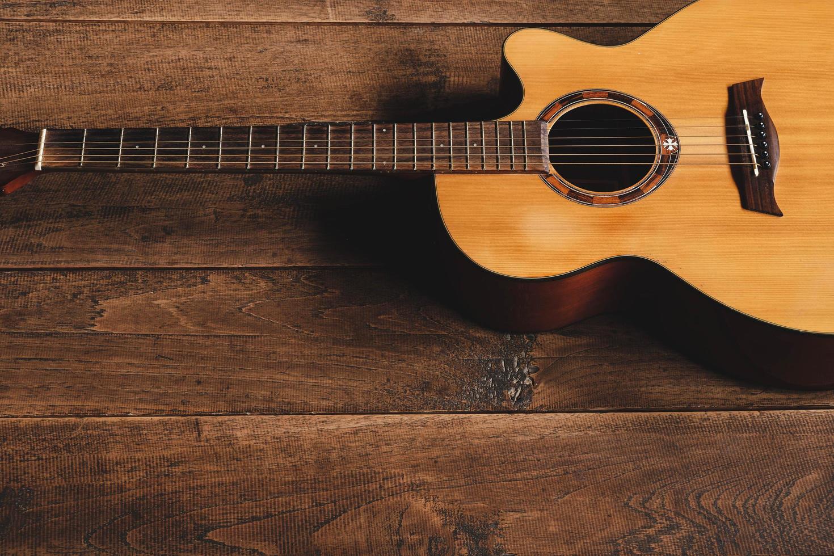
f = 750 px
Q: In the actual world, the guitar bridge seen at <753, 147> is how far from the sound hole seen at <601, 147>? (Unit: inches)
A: 5.4 in
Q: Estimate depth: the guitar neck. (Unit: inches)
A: 26.4 in
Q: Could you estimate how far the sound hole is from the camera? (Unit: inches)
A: 29.2 in
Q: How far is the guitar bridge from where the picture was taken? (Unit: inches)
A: 26.6 in
